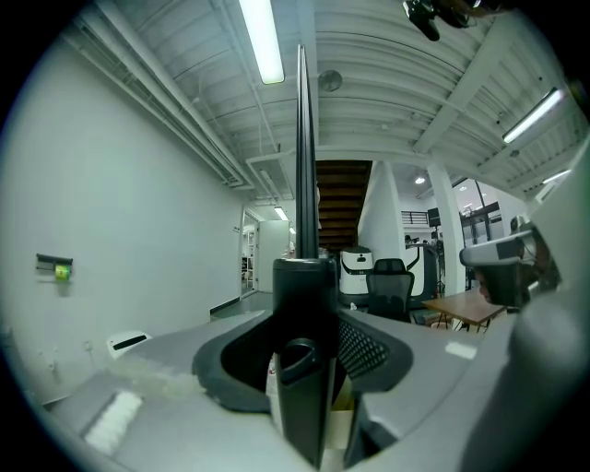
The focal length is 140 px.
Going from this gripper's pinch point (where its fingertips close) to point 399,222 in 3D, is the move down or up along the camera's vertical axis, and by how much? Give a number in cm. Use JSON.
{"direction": "up", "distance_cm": 25.1}

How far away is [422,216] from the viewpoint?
4.218 meters

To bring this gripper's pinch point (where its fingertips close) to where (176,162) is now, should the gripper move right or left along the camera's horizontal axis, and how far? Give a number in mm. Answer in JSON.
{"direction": "left", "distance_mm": 1449}

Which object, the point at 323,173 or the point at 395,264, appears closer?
the point at 395,264

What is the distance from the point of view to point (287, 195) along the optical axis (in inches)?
122.92

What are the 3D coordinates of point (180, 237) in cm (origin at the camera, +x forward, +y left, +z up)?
(137.9, 139.8, -0.1)

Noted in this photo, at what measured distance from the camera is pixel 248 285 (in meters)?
3.413

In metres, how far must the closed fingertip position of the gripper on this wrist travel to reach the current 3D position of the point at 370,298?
1.589

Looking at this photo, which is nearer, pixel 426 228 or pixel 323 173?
pixel 323 173

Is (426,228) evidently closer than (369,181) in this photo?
No

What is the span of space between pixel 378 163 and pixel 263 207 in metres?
2.738

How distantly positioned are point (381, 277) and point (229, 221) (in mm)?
2513

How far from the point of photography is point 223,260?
2.221 meters

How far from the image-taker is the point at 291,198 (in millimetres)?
3144

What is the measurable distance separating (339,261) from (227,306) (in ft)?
7.359

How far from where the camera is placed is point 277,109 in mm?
1285

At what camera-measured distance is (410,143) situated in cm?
151.6

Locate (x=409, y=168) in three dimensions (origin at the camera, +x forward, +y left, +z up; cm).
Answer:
(264.2, -274.5, 168.9)

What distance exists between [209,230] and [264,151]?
1484mm

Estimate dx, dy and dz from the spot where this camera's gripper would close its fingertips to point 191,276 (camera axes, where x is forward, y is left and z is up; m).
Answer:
(1.406, 1.379, -0.451)

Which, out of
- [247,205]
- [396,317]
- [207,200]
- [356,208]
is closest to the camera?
[396,317]

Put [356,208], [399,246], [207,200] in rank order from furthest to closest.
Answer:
[356,208] > [207,200] > [399,246]

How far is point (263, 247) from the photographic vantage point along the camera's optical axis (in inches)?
136.99

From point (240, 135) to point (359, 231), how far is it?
2.997 m

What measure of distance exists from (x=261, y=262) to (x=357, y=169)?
2923 mm

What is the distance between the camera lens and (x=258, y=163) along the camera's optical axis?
2050mm

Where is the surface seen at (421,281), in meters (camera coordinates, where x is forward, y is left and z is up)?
(1.609, -1.852, -0.661)
